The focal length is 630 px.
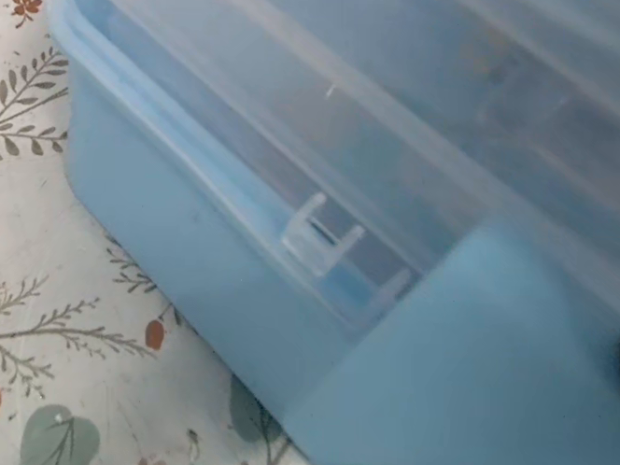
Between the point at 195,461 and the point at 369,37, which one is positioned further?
the point at 195,461

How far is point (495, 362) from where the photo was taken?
0.103 m

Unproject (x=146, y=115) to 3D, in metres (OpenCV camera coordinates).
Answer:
(-0.035, -0.024, 0.135)

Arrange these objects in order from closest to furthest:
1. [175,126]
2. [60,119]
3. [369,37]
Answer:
1. [369,37]
2. [175,126]
3. [60,119]

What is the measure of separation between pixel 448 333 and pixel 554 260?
0.057ft

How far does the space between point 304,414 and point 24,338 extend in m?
0.078

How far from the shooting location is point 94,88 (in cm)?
14.6

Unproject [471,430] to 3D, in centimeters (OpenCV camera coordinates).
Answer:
(2.2, 2.8, 11.3)

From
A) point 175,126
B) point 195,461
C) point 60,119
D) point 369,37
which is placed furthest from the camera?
point 60,119

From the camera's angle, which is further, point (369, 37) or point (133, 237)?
point (133, 237)

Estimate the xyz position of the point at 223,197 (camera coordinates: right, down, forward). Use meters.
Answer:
(-0.018, -0.007, 0.130)

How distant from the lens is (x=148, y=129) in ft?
0.441

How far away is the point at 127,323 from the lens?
183mm

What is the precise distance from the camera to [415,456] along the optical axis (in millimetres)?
127

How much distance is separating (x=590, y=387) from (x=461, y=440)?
25 millimetres

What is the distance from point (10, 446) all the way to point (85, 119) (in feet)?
0.274

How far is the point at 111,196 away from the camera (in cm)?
17.4

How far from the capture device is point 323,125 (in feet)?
0.393

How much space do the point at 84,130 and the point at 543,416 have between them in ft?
0.387

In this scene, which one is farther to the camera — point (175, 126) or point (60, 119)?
point (60, 119)

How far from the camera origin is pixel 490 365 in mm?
104

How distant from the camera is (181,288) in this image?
0.580ft
